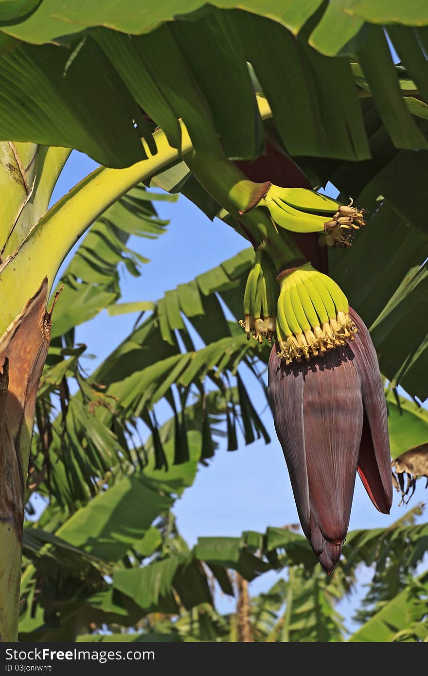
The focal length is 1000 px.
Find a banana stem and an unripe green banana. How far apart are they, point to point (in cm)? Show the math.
Banana stem: pixel (242, 201), depth ≈ 106.1 cm
Unripe green banana: pixel (312, 213), depth ≈ 106.2 cm
Offset across the image ≈ 7.6 cm
Depth offset = 106.2 - 106.1 = 0.1 cm
Straight-line distance = √(offset across the image² + depth offset²) = √(7.6² + 0.1²) = 7.6 cm
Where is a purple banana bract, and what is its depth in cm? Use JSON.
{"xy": [333, 437], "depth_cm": 99.2}
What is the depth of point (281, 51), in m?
0.913
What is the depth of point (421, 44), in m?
0.876
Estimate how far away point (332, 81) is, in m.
0.925
